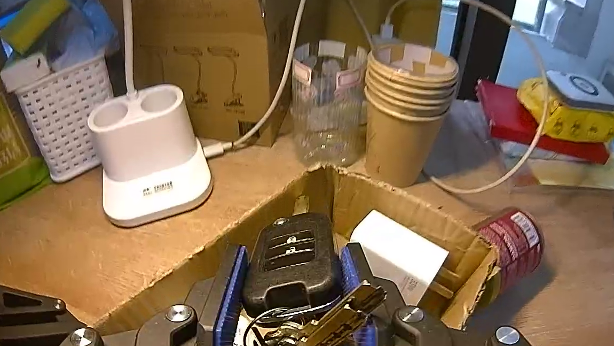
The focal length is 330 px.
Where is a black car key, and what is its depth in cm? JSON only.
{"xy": [296, 269], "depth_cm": 10.6}
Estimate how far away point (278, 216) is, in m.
0.20
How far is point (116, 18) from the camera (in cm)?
25.5
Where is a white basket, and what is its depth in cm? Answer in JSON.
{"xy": [58, 103], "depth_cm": 24.4}
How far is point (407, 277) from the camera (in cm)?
17.2
